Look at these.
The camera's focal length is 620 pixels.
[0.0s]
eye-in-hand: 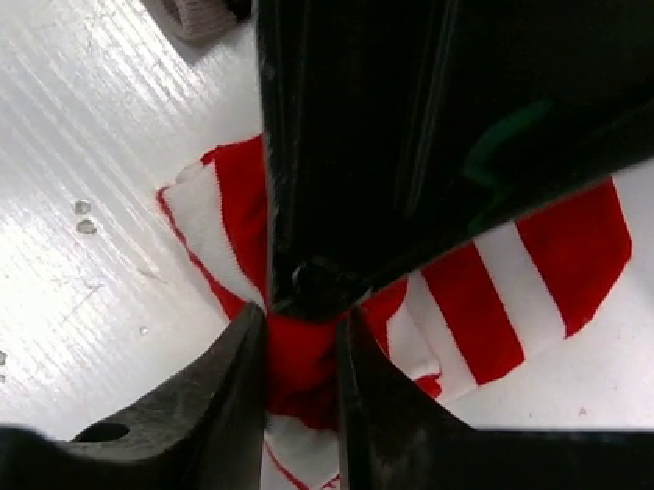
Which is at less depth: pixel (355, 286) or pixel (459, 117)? pixel (459, 117)
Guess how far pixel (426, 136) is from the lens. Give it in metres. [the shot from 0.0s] 0.094 m
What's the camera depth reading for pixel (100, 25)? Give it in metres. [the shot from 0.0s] 0.160 m
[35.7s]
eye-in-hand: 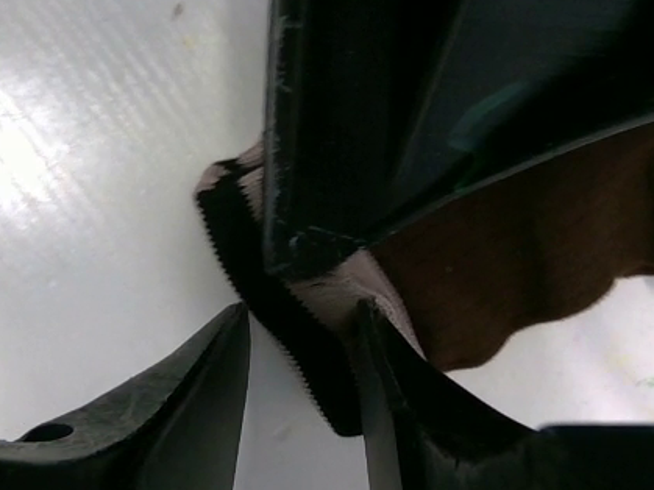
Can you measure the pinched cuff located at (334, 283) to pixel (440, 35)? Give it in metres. 0.071 m
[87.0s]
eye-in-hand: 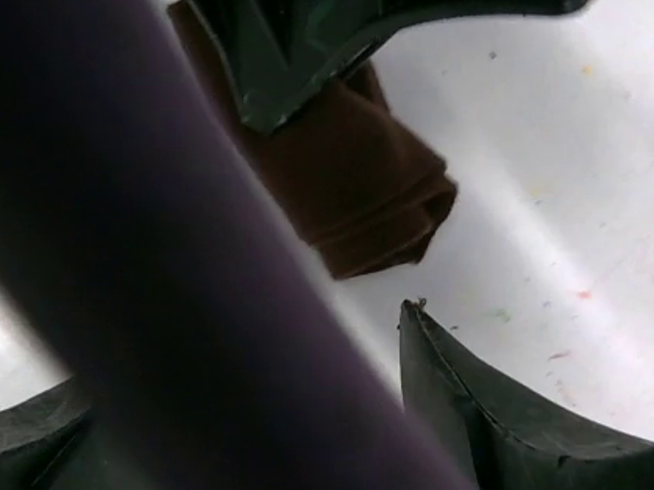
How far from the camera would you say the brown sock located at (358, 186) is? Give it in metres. 0.185 m
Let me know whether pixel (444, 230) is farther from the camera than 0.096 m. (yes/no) yes
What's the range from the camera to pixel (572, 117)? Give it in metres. 0.252 m
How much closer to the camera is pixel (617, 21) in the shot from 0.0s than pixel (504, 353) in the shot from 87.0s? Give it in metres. 0.158 m
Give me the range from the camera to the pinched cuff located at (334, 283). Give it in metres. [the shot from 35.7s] 0.146 m
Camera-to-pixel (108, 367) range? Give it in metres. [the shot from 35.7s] 0.152 m
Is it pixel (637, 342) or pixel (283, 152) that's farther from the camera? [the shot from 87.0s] pixel (637, 342)
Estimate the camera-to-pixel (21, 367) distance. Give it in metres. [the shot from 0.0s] 0.151 m
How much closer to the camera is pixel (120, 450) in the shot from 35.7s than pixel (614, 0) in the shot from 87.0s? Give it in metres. 0.194 m
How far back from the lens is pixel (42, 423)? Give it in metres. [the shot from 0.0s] 0.150 m
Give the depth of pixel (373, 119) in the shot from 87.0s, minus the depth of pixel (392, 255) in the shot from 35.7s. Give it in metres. 0.027 m
